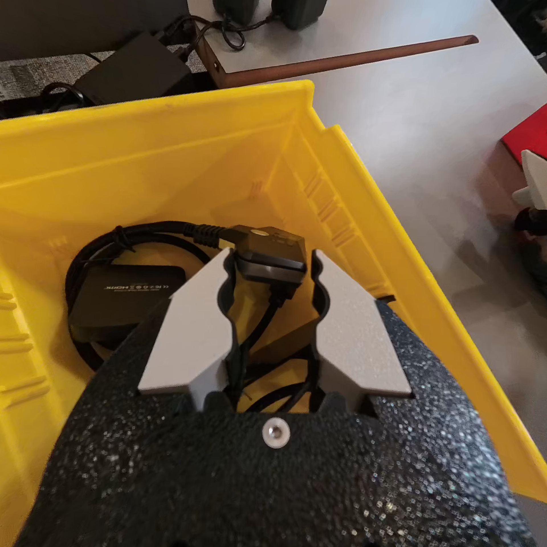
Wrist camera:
How far does the point at x=507, y=389 lie from the point of view of this shot? [cm] Answer in JSON. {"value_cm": 25.8}
How much distance lies between the point at x=543, y=50 and the point at x=120, y=132, point to point? [cm] Answer in JSON. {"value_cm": 234.5}
distance from the point at x=10, y=314 to the point at x=198, y=192? [cm] Answer in JSON. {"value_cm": 13.3}
Compare the depth of the point at x=10, y=314 and the point at x=541, y=354. Which is farther? Answer in JSON. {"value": "point at x=541, y=354"}
